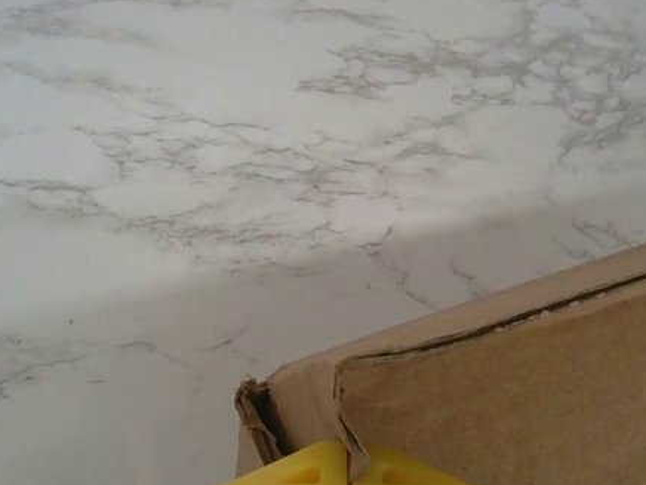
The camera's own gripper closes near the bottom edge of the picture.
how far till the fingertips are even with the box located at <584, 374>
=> ~0.031 m.
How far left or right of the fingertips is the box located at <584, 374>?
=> Right 0.049 m.
